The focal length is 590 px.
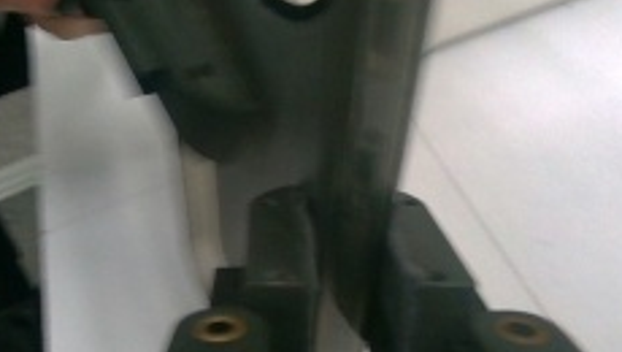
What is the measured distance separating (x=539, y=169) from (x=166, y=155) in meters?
0.189

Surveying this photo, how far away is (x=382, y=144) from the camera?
0.254 ft

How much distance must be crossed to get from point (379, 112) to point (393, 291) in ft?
0.082

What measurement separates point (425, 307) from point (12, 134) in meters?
1.562

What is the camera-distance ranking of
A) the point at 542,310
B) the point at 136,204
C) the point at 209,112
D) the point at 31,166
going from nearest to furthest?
the point at 209,112, the point at 542,310, the point at 136,204, the point at 31,166

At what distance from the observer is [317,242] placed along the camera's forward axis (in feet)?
0.289

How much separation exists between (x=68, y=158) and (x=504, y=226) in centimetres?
23.8

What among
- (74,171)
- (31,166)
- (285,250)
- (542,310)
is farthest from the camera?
(31,166)

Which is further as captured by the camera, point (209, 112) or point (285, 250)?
point (209, 112)

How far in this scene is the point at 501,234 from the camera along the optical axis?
25.1 centimetres

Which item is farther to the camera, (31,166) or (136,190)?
(31,166)

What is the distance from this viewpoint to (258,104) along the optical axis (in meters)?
0.116

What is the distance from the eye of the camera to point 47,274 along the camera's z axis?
0.284 m

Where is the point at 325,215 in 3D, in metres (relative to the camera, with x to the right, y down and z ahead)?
(0.002, 0.006, 0.086)

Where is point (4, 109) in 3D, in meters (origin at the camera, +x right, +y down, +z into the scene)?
(-0.802, -0.173, 1.498)

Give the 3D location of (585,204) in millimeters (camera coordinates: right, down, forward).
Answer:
(115, 12, 253)

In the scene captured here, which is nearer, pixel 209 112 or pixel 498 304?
pixel 209 112

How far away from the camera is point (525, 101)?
0.295m

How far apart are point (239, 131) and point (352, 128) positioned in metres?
0.060

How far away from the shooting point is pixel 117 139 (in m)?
0.337

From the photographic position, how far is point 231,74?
0.414 ft

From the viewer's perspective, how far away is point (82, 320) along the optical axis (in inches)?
10.33

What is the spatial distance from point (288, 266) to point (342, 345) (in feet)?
0.075
